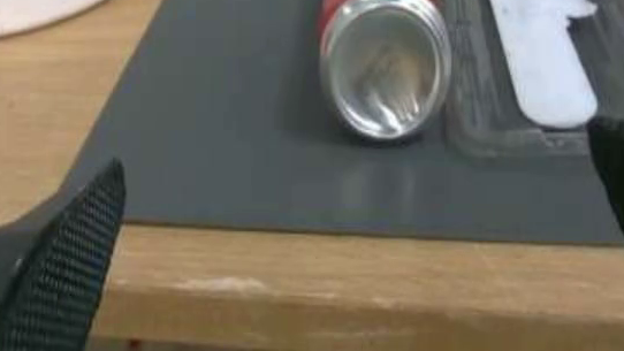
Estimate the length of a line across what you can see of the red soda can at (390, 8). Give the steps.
Physical span ~ 4.9 cm
Endpoints: (322, 8), (438, 8)
Span in pixels = 438 - 322 = 116 px
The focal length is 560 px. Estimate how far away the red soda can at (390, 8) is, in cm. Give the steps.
Depth = focal length * physical span / span in pixels = 560 * 4.9 / 116 = 23.7 cm
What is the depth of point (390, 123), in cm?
24.3
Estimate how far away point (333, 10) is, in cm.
23.9
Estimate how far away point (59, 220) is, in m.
0.092
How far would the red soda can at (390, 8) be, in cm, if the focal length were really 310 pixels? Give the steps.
Depth = focal length * physical span / span in pixels = 310 * 4.9 / 116 = 13.1 cm
